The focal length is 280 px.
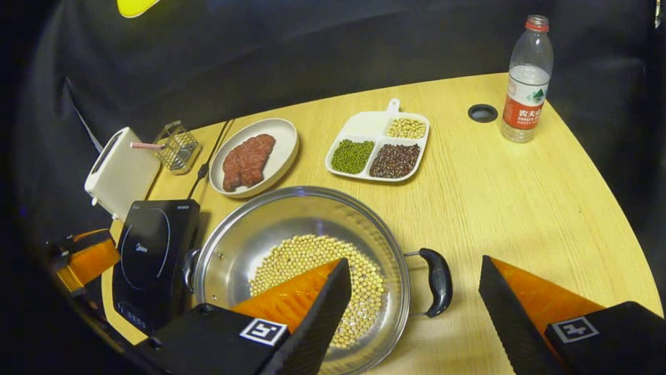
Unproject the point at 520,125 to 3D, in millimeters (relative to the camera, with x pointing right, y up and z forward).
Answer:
(273, 101, 313)

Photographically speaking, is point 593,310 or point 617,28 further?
point 617,28

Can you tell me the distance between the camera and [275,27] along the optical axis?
47.4cm

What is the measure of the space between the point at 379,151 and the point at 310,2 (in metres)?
0.37

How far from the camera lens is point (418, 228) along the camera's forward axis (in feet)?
1.08

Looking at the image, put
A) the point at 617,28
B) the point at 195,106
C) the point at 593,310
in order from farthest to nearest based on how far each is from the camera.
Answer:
the point at 195,106, the point at 617,28, the point at 593,310

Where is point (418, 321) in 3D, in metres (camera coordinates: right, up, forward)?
(0.081, -0.173, 0.257)

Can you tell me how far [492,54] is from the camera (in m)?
0.43

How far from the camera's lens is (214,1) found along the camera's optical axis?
42.2cm

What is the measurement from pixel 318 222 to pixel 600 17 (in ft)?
2.42

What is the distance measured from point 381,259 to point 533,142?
312 mm

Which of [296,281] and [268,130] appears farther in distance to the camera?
[268,130]

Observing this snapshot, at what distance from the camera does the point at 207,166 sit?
22.30 inches

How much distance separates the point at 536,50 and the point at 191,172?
739mm

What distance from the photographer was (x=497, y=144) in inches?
14.03

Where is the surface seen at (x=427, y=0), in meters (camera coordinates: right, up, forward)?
(0.150, 0.401, 0.369)

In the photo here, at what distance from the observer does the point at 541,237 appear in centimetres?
24.8

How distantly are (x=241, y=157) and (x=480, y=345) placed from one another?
0.51 m

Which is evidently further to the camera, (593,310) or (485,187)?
(485,187)

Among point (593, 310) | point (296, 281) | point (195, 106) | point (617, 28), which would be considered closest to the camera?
point (593, 310)

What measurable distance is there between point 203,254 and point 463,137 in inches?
17.63

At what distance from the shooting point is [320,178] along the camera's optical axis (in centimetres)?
45.0

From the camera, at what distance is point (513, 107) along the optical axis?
305 mm
